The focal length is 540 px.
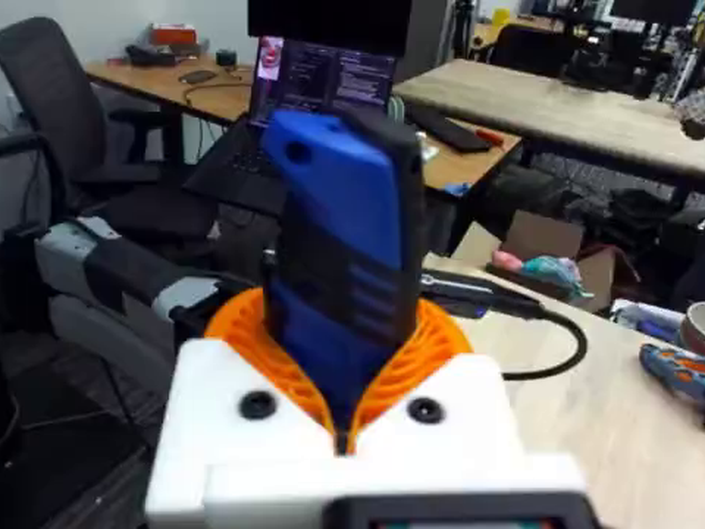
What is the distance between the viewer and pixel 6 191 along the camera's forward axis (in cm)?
202.1

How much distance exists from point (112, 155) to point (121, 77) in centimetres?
41.3

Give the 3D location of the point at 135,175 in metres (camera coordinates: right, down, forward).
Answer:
(-0.618, -0.254, 1.503)

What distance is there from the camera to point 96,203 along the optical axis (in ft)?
5.195

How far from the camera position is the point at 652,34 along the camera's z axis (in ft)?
13.477

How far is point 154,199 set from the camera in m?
1.719

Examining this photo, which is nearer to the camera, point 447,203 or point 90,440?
point 447,203

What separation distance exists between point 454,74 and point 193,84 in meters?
1.260

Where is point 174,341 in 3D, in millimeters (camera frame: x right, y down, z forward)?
(-134, 58, 400)

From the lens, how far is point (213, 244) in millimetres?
2357

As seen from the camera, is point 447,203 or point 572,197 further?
point 572,197

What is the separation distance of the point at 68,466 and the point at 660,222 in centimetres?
261.4

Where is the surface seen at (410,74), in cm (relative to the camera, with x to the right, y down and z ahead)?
(31.4, -104.0, 293.2)

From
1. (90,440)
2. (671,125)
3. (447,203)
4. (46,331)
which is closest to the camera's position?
(46,331)

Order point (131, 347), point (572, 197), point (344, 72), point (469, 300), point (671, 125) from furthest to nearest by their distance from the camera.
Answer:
point (572, 197)
point (671, 125)
point (344, 72)
point (131, 347)
point (469, 300)

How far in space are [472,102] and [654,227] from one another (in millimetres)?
1121

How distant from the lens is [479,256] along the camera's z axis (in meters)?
1.091

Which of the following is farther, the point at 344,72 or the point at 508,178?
the point at 508,178

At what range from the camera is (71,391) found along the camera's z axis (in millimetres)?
1677

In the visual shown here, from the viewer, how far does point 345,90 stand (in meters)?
1.101

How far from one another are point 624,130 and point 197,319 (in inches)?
84.11

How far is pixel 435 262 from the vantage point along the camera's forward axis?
0.901 metres

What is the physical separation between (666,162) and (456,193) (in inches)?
37.40
